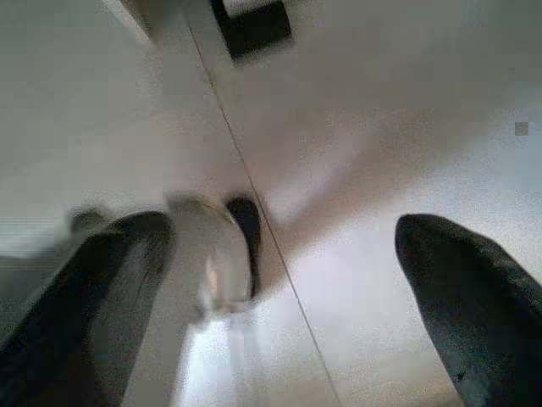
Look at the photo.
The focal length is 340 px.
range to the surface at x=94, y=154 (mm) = 637
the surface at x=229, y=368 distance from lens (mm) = 644
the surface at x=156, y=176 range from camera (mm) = 632
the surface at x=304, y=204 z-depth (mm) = 633
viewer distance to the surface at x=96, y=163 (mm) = 638
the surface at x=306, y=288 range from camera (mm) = 641
